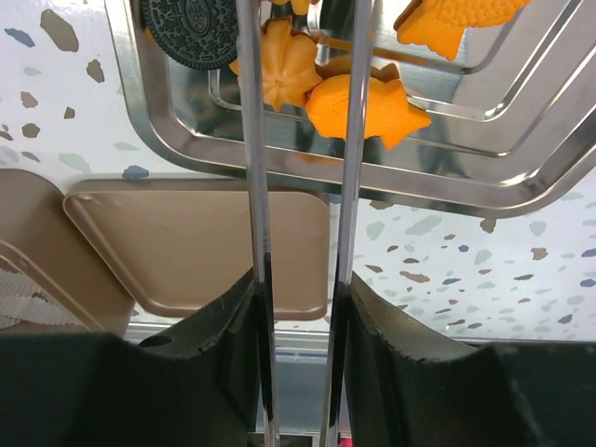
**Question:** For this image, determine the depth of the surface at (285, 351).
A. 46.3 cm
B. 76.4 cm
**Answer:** A

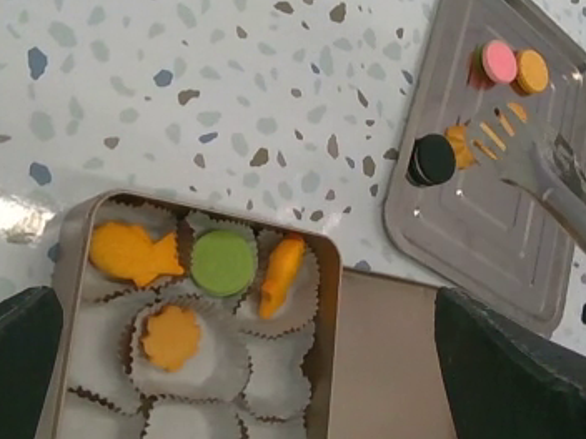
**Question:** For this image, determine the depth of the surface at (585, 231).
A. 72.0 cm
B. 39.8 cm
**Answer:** B

